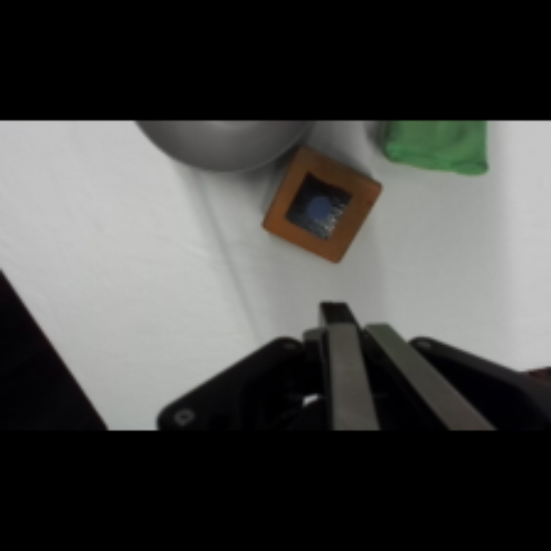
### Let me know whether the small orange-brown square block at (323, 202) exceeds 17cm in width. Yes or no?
No.

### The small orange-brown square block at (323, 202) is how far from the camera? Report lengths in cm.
29.3cm, roughly.

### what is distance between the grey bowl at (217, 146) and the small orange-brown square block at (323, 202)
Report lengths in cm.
~12.0cm

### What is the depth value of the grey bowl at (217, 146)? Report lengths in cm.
It's about 29.9cm away.

